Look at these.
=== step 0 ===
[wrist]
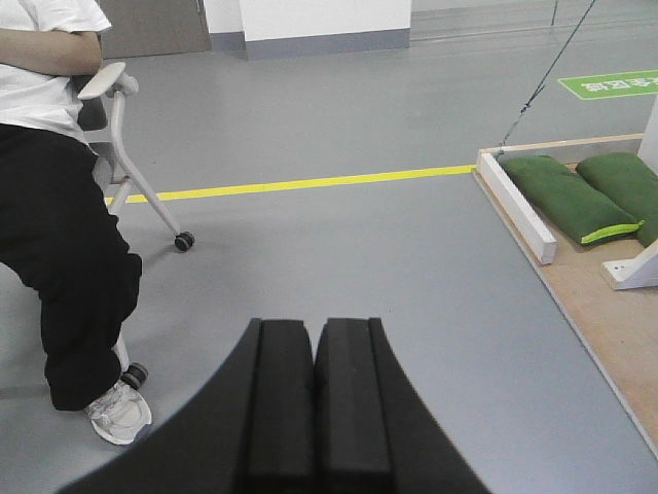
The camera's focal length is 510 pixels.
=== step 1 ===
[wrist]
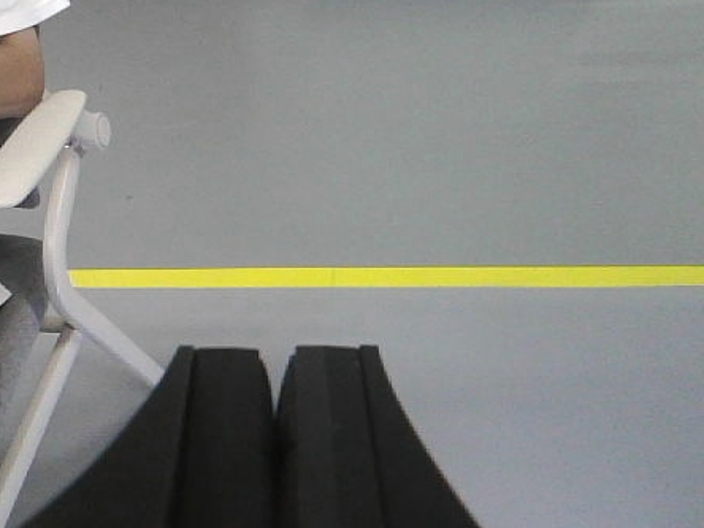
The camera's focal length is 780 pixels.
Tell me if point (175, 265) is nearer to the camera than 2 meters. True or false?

True

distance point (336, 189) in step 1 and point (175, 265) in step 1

0.41 meters

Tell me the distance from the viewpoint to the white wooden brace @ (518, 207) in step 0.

1.53 meters

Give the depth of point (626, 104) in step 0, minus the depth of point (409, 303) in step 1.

0.83 meters

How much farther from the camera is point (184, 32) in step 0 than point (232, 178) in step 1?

1.43 meters

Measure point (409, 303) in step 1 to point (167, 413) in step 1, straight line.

1.36 meters

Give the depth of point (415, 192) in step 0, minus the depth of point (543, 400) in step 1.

0.50 meters

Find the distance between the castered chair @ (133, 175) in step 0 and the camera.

1.25 meters

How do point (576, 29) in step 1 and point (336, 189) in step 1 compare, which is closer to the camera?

Point (336, 189) in step 1

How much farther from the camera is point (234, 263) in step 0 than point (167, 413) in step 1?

1.43 meters

